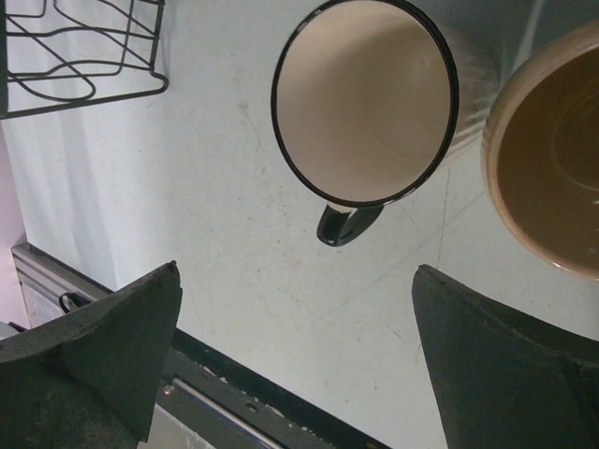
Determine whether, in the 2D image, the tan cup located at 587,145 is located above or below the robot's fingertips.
above
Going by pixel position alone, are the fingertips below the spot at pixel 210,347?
no
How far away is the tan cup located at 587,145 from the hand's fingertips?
~16.5 cm
